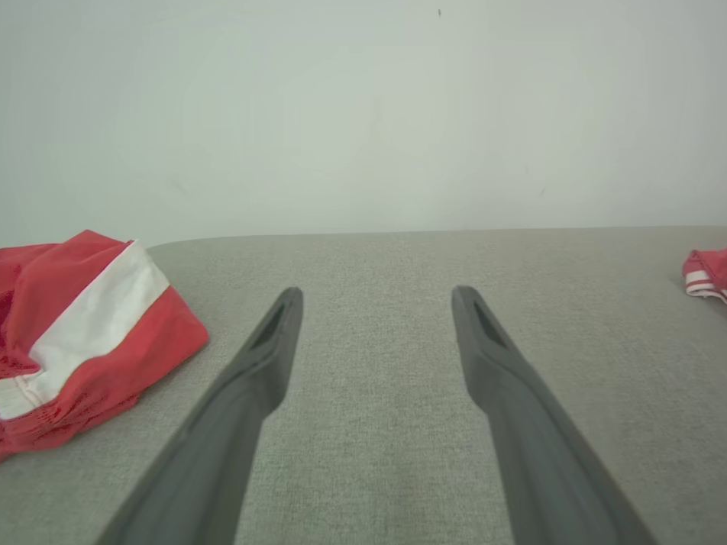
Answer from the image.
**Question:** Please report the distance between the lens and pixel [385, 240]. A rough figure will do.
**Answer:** about 42cm

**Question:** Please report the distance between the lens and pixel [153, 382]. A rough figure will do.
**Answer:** about 24cm

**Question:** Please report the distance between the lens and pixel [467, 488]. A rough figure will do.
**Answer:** about 18cm

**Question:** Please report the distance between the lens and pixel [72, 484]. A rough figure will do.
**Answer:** about 20cm

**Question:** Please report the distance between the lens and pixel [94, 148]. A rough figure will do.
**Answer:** about 59cm

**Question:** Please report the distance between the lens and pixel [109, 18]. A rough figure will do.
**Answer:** about 51cm

